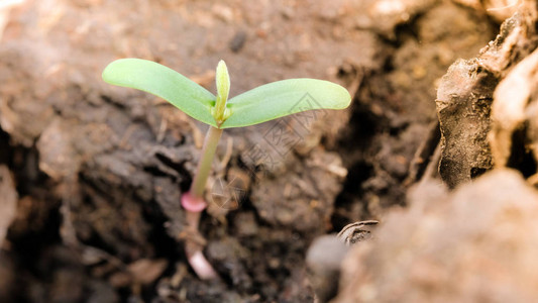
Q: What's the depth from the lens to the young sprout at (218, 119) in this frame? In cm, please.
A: Looks like 9.4 cm.
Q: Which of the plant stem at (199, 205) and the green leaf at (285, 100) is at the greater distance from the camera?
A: The plant stem.
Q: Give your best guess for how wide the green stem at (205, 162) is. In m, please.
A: About 0.002 m.
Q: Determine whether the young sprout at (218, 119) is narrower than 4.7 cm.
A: Yes
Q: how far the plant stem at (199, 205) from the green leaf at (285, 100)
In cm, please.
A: Around 3.3 cm, point to point.
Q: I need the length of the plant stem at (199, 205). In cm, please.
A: It measures roughly 2.8 cm.
